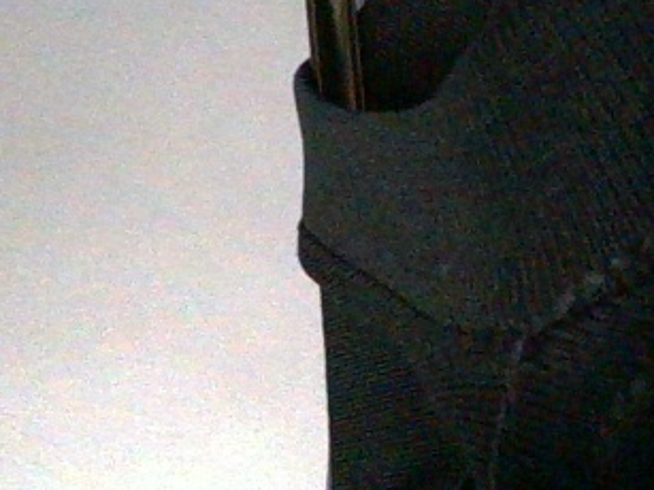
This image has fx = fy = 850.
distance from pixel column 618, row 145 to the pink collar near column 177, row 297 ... can't see any pink collar
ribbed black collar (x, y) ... column 578, row 150
